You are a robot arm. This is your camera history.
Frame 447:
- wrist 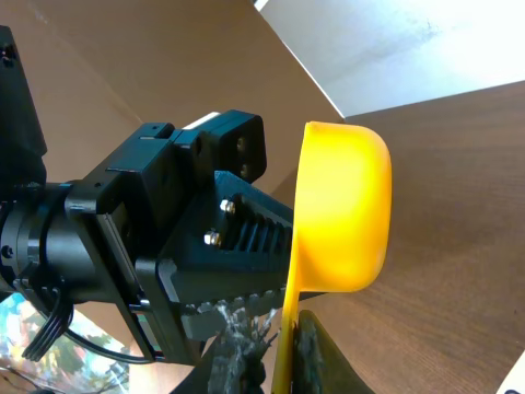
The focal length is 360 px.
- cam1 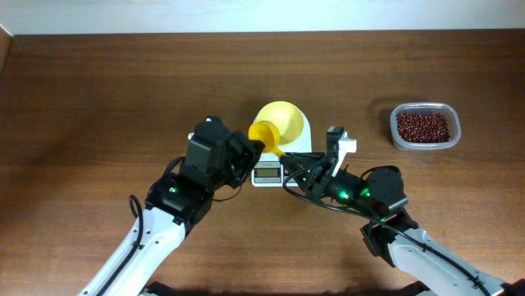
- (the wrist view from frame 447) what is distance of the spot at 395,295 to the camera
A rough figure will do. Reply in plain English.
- About 39 centimetres from the camera.
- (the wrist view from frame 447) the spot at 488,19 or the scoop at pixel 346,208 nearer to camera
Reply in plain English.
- The scoop at pixel 346,208, it seems.
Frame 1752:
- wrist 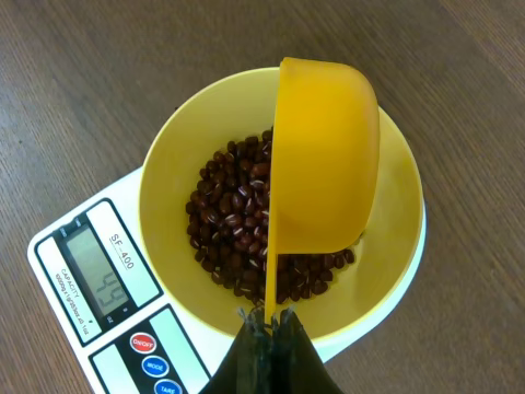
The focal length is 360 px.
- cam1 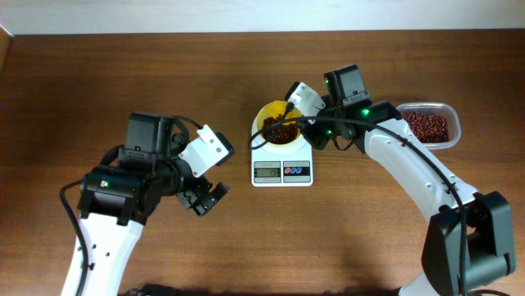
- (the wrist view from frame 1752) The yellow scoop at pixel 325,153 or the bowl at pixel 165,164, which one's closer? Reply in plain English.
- It looks like the yellow scoop is nearer.
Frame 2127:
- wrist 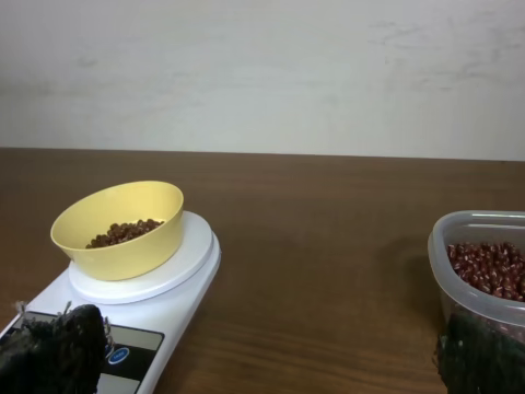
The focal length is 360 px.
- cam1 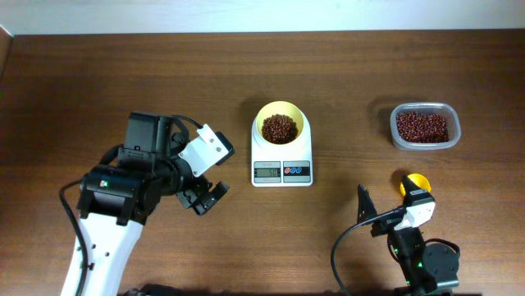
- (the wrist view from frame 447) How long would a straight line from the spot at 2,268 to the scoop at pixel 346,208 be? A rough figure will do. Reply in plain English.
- About 15 centimetres.
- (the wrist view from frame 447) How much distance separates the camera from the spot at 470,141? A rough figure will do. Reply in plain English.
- Maybe 50 centimetres.
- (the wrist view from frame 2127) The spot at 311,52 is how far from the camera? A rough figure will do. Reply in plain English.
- The spot at 311,52 sits about 55 centimetres away.
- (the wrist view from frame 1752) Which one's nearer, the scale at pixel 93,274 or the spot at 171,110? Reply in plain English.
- The nearer one is the scale at pixel 93,274.
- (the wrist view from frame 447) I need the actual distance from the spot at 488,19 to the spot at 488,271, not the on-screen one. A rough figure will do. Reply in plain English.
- Straight line: 38 centimetres.
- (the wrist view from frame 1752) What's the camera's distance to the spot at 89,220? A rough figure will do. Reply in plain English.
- Approximately 21 centimetres.
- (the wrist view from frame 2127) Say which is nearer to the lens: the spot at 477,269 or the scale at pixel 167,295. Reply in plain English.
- The spot at 477,269 is closer to the camera.
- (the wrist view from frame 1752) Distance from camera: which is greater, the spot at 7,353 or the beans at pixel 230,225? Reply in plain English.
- The spot at 7,353 is farther.
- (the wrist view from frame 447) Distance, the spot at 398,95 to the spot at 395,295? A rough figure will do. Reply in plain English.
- About 51 centimetres apart.
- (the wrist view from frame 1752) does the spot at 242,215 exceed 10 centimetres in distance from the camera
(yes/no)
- Yes
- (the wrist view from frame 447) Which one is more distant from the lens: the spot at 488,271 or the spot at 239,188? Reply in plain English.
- That would be the spot at 488,271.
